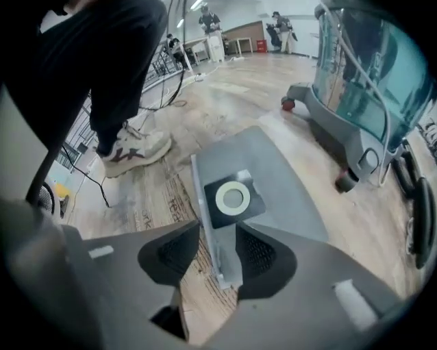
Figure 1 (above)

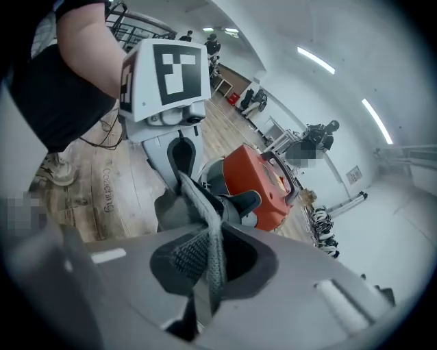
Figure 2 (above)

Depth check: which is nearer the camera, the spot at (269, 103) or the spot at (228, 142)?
The spot at (228, 142).
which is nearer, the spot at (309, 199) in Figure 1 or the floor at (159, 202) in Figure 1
The spot at (309, 199) in Figure 1.
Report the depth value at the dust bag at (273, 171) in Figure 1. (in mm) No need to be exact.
205 mm.
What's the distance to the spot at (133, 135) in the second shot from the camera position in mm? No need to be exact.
88 mm.
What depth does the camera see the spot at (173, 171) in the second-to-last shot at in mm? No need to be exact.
274 mm.
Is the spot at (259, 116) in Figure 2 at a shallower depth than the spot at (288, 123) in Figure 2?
No.
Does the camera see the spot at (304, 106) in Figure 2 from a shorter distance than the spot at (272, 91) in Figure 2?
Yes.
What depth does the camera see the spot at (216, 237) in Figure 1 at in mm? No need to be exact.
180 mm.
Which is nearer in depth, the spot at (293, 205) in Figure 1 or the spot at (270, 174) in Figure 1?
The spot at (293, 205) in Figure 1.
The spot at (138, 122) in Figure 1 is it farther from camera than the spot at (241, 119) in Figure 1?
Yes.
